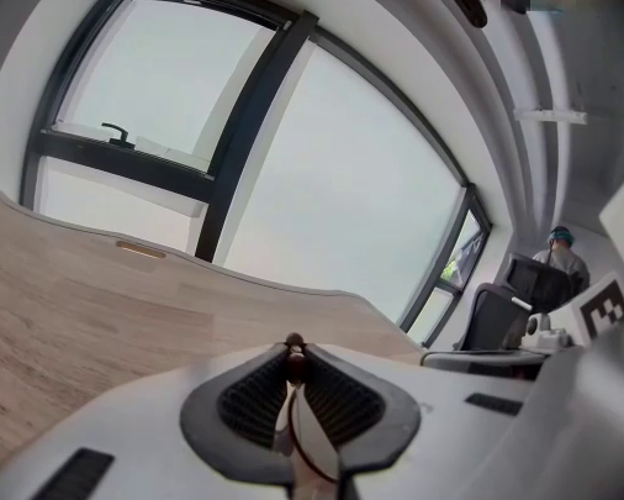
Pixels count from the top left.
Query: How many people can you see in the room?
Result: There is one person, over on the right in the background.
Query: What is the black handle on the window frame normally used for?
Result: Opening and closing the window
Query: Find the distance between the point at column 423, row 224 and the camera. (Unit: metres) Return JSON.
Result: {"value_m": 1.31}
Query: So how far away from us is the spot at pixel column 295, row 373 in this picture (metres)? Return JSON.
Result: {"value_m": 0.09}
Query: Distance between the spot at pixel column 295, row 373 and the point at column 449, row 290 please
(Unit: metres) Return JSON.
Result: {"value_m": 2.38}
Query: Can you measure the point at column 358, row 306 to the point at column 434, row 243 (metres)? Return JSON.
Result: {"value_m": 1.30}
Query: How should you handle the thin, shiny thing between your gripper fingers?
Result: Hold it firmly but gently so it doesn't slip out or get bent.
